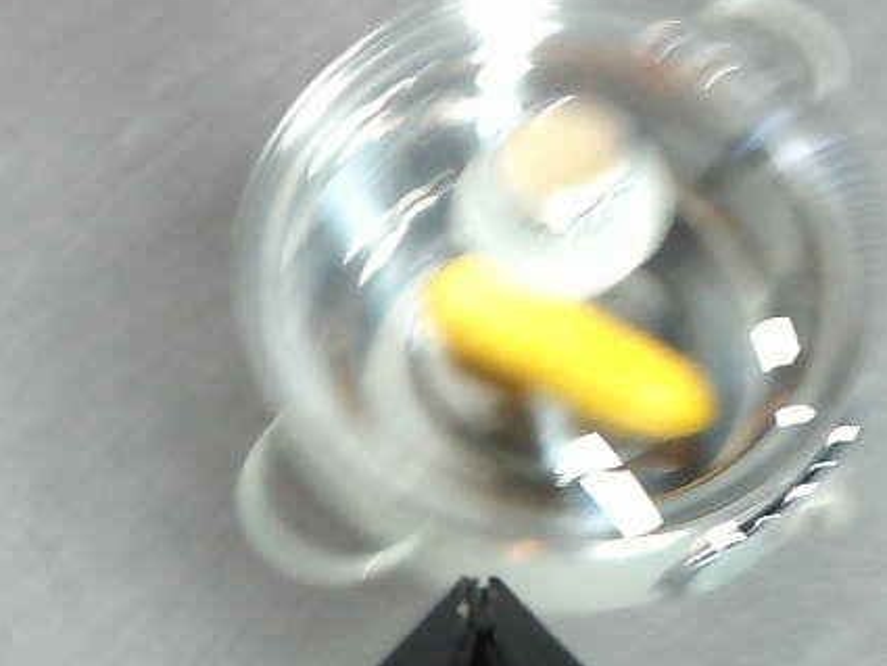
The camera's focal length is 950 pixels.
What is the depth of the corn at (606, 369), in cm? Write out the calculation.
Actual size: about 13.5 cm
Endpoints: (426, 291), (715, 417)
Size in the image = sqrt((715 - 426)^2 + (417 - 291)^2) = 315 px
Distance from the camera = focal length * actual size / size in the image = 950 * 13.5 / 315 = 40.7 cm
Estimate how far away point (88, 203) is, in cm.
54.2
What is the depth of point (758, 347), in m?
0.41
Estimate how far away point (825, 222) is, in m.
0.37
